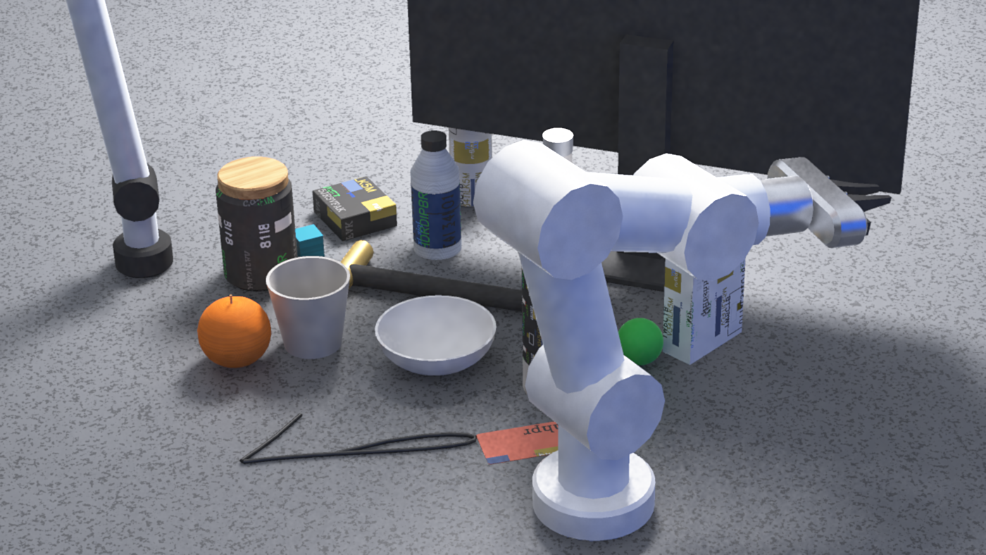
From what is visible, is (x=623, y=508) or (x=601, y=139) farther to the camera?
(x=601, y=139)

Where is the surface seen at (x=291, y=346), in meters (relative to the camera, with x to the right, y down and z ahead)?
(-0.221, 0.075, 2.238)

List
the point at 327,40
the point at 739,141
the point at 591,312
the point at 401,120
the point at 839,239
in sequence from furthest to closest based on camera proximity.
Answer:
the point at 327,40
the point at 401,120
the point at 739,141
the point at 839,239
the point at 591,312

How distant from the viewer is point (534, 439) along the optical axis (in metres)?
2.104

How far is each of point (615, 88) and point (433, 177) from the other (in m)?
0.234

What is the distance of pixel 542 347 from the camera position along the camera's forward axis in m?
1.941

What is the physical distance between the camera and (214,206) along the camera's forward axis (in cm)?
254.0

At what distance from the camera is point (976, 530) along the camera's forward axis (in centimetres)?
196.4

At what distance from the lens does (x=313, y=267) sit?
2266 millimetres

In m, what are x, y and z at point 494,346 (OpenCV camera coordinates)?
(0.001, 0.076, 2.257)

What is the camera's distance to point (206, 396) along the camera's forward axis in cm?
218.2

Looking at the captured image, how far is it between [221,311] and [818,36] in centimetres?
71.1

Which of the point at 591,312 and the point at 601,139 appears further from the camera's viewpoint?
the point at 601,139

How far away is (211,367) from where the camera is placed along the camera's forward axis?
87.84 inches

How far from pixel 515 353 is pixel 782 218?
15.42 inches

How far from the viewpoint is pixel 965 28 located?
2.953 metres

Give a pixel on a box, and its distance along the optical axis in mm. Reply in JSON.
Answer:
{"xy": [354, 208], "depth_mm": 2465}

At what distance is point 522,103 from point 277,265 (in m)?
0.357

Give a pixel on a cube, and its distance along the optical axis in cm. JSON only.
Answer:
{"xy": [309, 241], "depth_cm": 240.9}
